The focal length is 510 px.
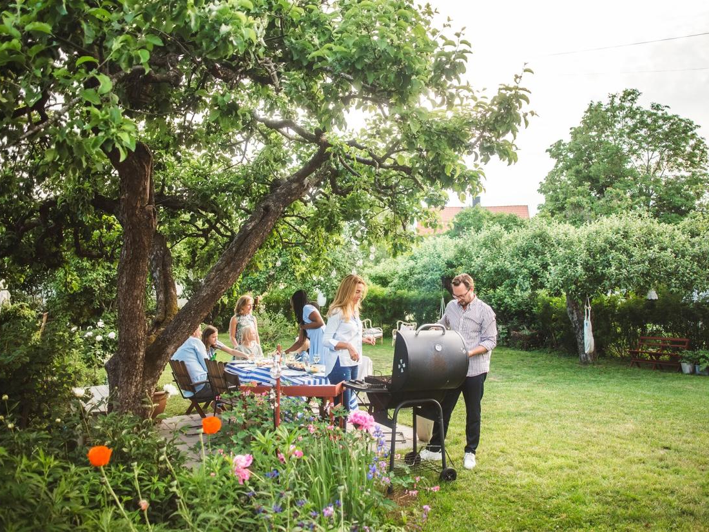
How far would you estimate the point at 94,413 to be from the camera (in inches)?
134

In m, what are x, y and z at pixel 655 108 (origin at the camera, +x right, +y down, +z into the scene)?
(15.56, -8.13, 26.53)

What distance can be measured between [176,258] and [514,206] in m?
41.5

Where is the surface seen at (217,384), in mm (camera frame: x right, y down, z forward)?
(-1621, 1395, 6033)

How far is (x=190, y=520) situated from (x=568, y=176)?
29545 mm

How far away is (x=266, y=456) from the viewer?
9.35ft

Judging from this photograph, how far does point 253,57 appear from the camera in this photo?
3231 millimetres

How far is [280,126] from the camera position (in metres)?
5.48

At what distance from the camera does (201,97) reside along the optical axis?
4161 millimetres

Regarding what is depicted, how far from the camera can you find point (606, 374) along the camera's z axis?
12.1 m

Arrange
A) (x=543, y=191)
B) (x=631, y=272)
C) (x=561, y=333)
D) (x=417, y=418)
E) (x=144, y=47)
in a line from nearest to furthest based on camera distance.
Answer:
(x=144, y=47)
(x=417, y=418)
(x=631, y=272)
(x=561, y=333)
(x=543, y=191)

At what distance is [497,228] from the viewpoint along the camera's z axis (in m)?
16.8

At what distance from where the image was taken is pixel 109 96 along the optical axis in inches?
94.6

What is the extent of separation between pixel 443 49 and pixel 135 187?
2740 mm

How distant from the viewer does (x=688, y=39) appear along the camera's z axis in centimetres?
1081

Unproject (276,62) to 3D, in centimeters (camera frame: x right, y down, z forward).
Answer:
(-60, -155, 388)

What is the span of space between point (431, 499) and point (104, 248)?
17.4 feet

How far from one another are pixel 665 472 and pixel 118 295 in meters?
5.43

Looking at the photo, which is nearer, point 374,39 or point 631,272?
point 374,39

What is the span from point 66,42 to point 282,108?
2498 millimetres

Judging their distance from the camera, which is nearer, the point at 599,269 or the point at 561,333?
the point at 599,269

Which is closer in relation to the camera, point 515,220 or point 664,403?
point 664,403

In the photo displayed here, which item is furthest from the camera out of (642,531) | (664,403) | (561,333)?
(561,333)
